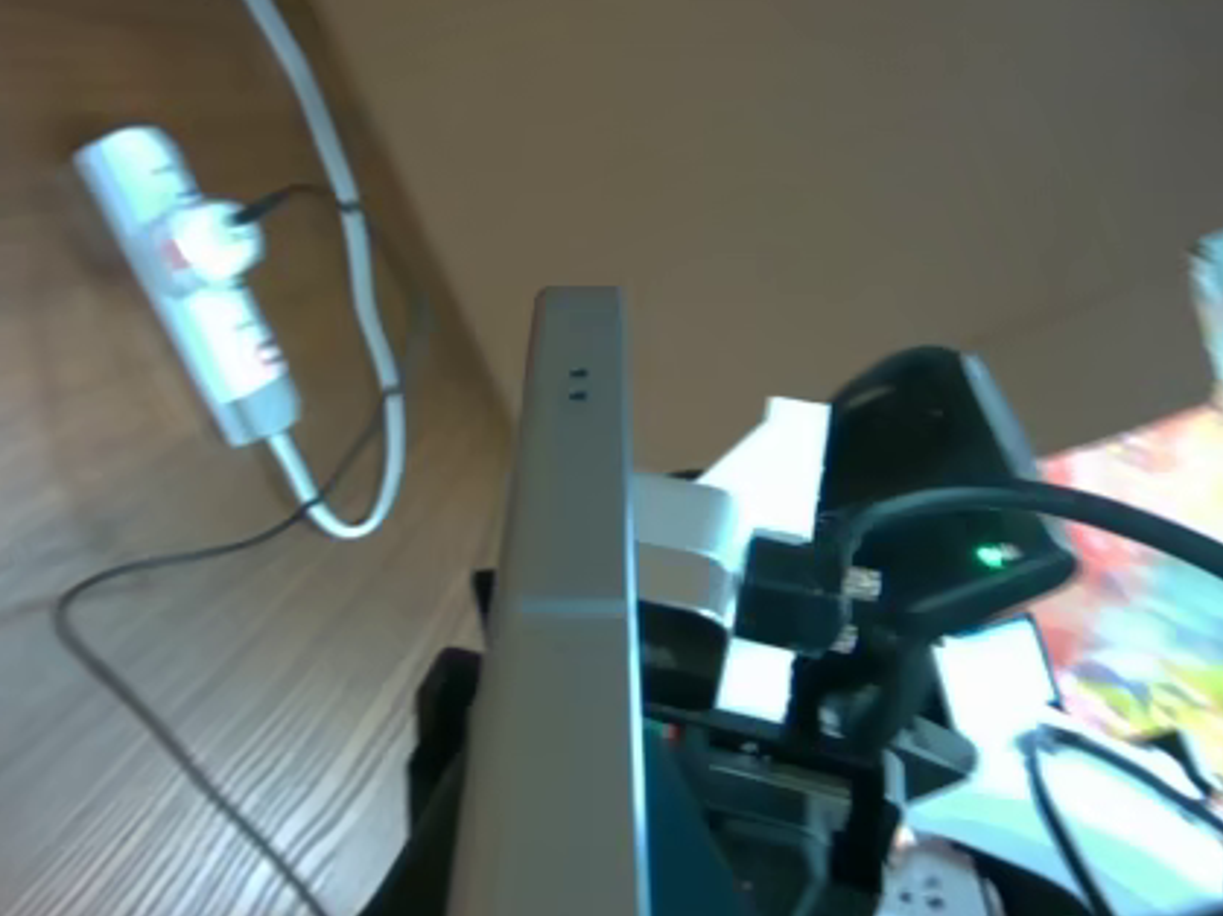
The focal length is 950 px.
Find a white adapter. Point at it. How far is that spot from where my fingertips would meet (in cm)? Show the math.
Where the fingertips would meet: at (561, 775), depth ≈ 9.5 cm
White adapter: at (191, 249), depth ≈ 54.8 cm
Ahead = object depth - fingertip depth = 54.8 - 9.5 = 45.3 cm
Right of the fingertips ≈ -21.9 cm
Down from the fingertips ≈ -14.5 cm
Straight-line distance = sqrt(ahead^2 + right^2 + down^2) = sqrt(45.3^2 + (-21.9)^2 + (-14.5)^2) = 52.4 cm
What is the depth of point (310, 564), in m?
0.637
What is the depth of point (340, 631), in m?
0.645
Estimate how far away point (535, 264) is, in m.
0.954
